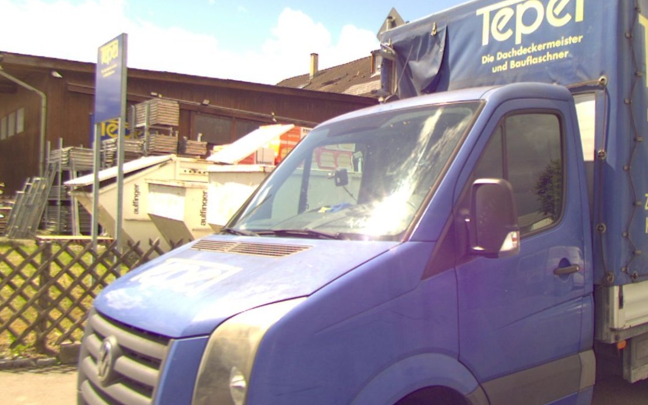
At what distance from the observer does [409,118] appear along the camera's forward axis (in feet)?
10.2

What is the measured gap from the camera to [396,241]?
95.5 inches

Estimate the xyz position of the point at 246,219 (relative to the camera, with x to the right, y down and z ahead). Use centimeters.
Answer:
(-47, 10, 359)

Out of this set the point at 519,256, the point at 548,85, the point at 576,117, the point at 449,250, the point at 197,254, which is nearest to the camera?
the point at 449,250

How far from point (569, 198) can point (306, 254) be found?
1644mm

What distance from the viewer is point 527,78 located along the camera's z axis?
3.79 meters

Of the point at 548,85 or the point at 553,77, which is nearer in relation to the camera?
the point at 548,85

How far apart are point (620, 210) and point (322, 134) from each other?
73.4 inches

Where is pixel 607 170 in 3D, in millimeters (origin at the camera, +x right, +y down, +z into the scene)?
(1686, -184, 3332)

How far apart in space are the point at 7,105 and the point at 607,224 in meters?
24.0

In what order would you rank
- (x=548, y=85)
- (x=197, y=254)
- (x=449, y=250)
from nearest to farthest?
(x=449, y=250)
(x=197, y=254)
(x=548, y=85)

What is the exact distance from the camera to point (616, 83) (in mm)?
3307

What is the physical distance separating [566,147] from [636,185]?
0.56 meters

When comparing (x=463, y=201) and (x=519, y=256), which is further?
(x=519, y=256)

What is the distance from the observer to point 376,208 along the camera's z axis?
118 inches

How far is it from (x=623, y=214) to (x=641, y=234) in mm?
235

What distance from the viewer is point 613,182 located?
3311 mm

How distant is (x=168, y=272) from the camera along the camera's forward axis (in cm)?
280

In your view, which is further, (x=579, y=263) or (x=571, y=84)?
(x=571, y=84)

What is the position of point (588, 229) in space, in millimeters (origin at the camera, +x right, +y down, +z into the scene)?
(1515, 149, 3205)

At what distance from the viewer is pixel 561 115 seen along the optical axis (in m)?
3.22

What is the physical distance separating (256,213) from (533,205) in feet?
5.63

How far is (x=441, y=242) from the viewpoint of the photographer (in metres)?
2.51
